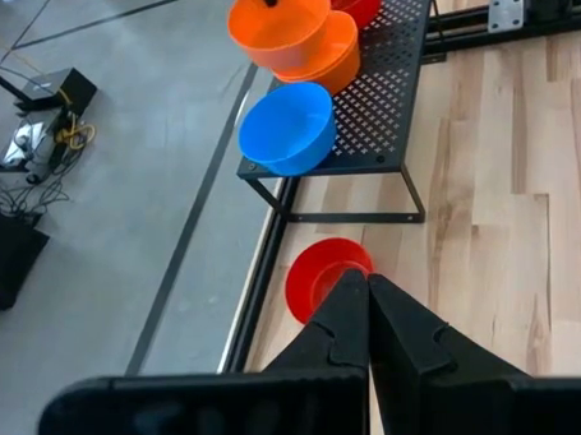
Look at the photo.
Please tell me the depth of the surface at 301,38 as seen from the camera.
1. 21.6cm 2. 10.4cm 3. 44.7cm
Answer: 3
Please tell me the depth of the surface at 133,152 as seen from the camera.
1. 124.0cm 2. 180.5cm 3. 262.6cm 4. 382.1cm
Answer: 3
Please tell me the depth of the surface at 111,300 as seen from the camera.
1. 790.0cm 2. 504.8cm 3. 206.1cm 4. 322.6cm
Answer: 3
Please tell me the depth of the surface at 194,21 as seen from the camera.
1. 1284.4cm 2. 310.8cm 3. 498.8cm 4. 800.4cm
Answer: 2
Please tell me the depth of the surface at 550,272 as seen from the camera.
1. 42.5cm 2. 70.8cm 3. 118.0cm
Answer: 1
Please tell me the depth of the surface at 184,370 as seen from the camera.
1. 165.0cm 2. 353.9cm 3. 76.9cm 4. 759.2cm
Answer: 1
